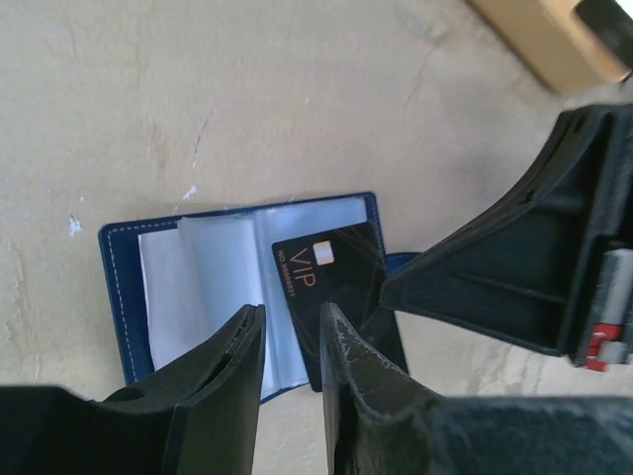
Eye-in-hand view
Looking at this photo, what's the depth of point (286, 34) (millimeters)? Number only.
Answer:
240
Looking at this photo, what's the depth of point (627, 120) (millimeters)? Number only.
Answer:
151
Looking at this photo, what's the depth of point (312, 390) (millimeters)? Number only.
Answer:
243
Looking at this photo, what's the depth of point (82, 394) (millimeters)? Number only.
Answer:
188
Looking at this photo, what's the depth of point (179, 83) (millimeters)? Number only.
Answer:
212
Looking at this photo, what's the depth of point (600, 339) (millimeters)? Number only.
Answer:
160
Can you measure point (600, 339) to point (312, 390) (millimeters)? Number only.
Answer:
147
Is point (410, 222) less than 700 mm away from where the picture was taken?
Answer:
yes
